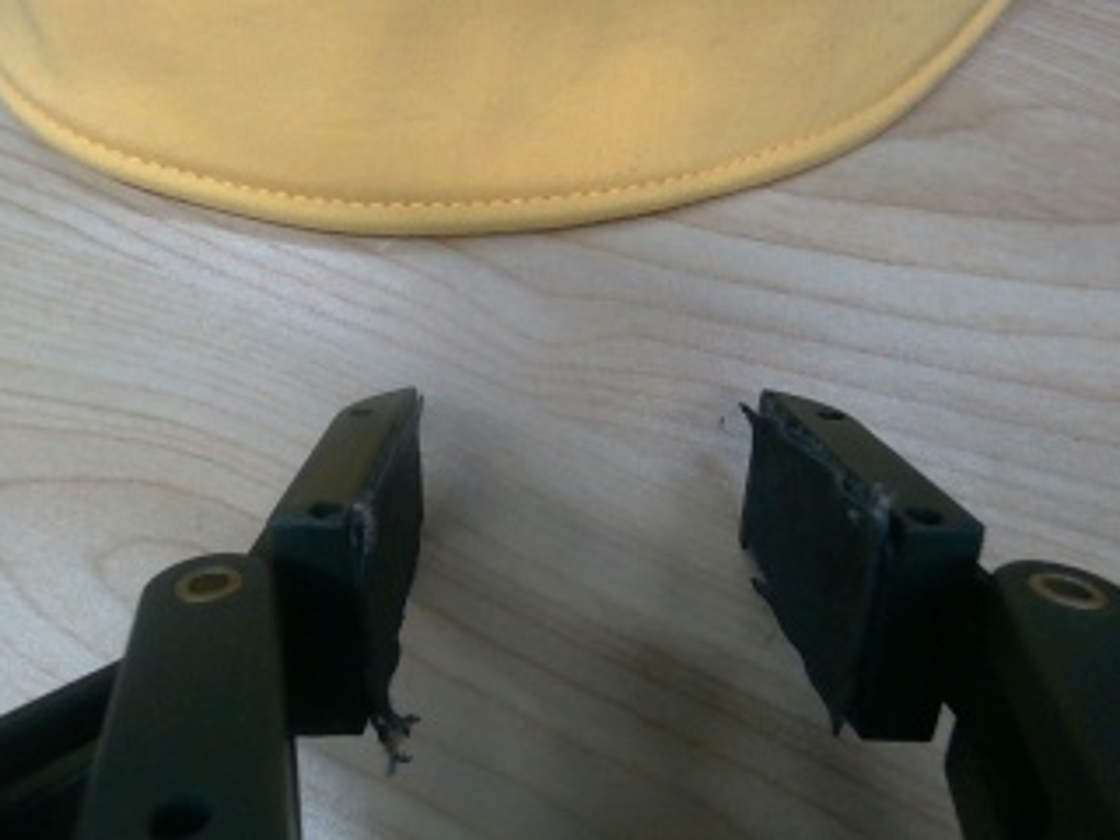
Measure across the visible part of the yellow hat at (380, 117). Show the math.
Physical size ≈ 14.8 cm
Edges: (22, 117), (897, 117)
Apparent size = 897 − 22 = 875 px
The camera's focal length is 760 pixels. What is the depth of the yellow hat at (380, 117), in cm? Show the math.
Depth = focal length × physical size ÷ apparent size = 760 × 14.8 ÷ 875 = 12.9 cm
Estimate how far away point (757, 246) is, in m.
0.125
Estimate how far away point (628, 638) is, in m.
0.105
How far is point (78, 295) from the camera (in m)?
0.123
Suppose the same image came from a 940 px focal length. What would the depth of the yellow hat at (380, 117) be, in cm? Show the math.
Depth = focal length × physical size ÷ apparent size = 940 × 14.8 ÷ 875 = 15.9 cm
